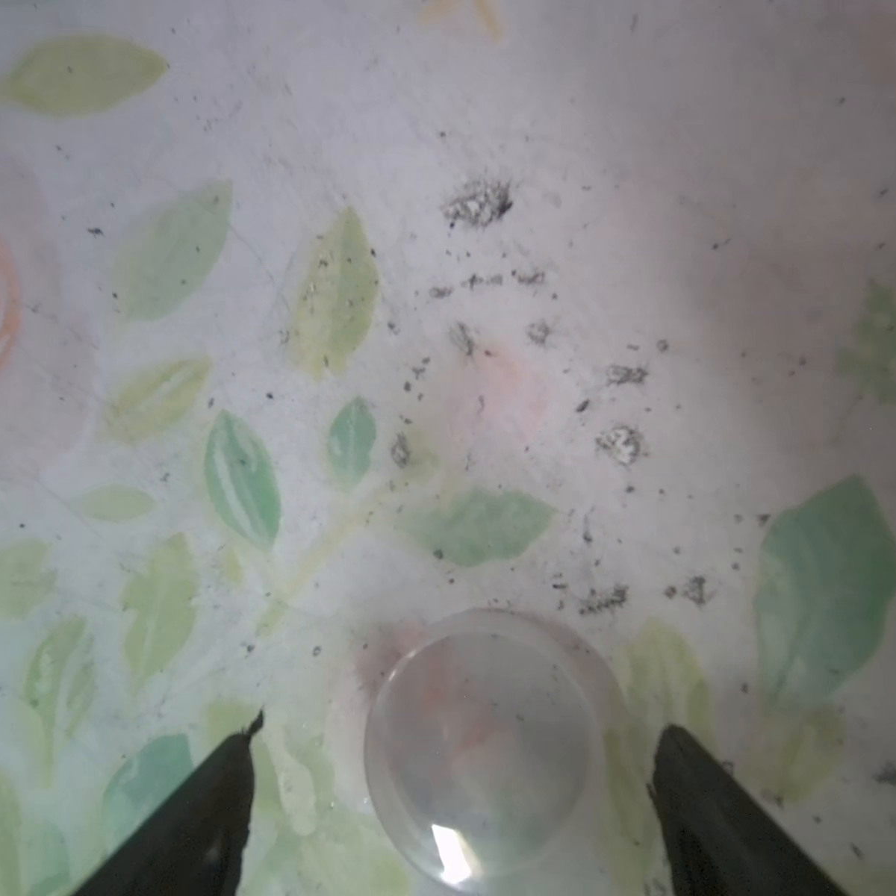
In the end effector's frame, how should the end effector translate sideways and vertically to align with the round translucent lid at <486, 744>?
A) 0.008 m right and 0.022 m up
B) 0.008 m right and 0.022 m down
B) 0.008 m right and 0.022 m down
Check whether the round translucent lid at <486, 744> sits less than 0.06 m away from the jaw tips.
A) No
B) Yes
B) Yes
